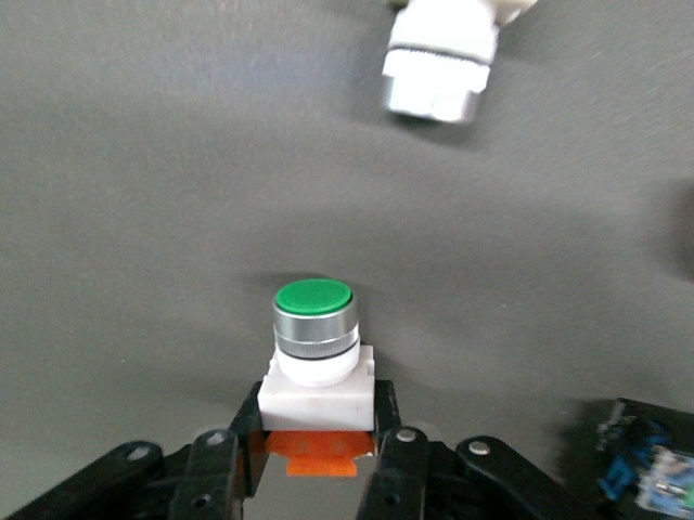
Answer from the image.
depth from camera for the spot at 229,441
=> About 11.5 cm from the camera.
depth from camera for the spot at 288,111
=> About 13.5 cm from the camera.
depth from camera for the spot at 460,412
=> About 17.0 cm from the camera.
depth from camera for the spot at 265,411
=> About 13.6 cm from the camera.
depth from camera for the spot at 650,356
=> About 15.6 cm from the camera.
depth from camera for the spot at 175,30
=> About 13.0 cm from the camera.
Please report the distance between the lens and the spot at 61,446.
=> Its depth is about 19.1 cm.
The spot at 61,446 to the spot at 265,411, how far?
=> It's about 12.3 cm.
